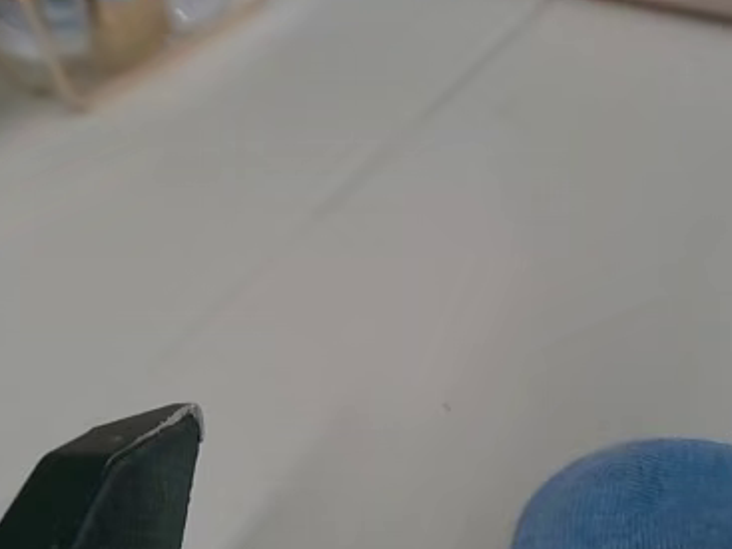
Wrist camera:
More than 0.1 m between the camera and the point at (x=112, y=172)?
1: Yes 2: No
1
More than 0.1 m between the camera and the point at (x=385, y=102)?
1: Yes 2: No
1
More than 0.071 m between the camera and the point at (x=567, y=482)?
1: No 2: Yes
2
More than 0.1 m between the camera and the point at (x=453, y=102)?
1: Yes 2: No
1
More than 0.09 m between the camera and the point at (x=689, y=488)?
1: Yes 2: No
1
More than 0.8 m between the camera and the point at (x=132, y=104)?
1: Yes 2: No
2
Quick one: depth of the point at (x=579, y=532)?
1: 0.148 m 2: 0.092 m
1
